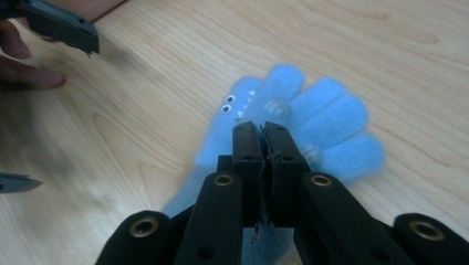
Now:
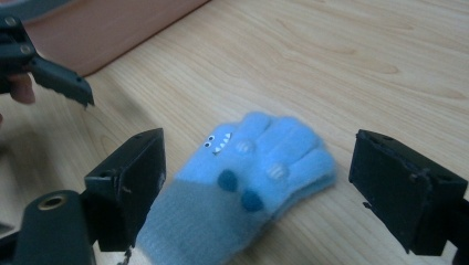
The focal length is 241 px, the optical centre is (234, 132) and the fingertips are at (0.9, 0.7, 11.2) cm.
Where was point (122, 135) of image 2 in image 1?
[120, 114]
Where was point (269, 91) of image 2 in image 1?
[292, 61]
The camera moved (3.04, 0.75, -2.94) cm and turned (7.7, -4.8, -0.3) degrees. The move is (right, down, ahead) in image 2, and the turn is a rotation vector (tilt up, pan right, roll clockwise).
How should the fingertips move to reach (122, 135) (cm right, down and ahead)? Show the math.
Match in image 1: (120, 114)
Lens distortion: small
Without the rotation = (120, 114) rotated by (-7.7, 4.8, 0.3) degrees = (144, 146)
Shift in x = 144 - 122 = 22 px
Pixels from centre = 144 - 234 = -90 px
Depth = (focal length · move right - pixels from centre · move ahead) / shift = (241 · 3.04 - (-90) · (-2.94)) / 22 = (732.64 - 264.6) / 22 = 468.04 / 22 = 21.3 cm
Right of the camera = (x - centre x) · depth / focal length = (122 - 234) · 21.3 / 241 = -9.9 cm
Down from the camera = (y - centre y) · depth / focal length = (135 - 132) · 21.3 / 241 = 0.3 cm
Offset = (right, down, depth) - fingertips = (-9.9, 0.3, 21.3) - (0.9, 0.7, 11.2) = (-10.8, -0.4, 10.1) cm
Would closing now pinch that exact spot? no
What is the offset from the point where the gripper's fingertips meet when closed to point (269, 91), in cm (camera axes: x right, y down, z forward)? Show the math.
Match in image 1: (292, 61)
Lens distortion: small
Without the rotation = (292, 61) rotated by (-7.7, 4.8, 0.3) degrees = (312, 94)
Shift in x = 312 - 269 = 43 px
Pixels from centre = 312 - 234 = 78 px
Depth = (focal length · move right - pixels from centre · move ahead) / shift = (241 · 3.04 - 78 · (-2.94)) / 43 = (732.64 - (-229.32)) / 43 = 961.96 / 43 = 22.4 cm
Right of the camera = (x - centre x) · depth / focal length = (269 - 234) · 22.4 / 241 = 3.3 cm
Down from the camera = (y - centre y) · depth / focal length = (91 - 132) · 22.4 / 241 = -3.8 cm
Offset = (right, down, depth) - fingertips = (3.3, -3.8, 22.4) - (0.9, 0.7, 11.2) = (2.4, -4.5, 11.2) cm
Would closing now pinch that exact spot? no
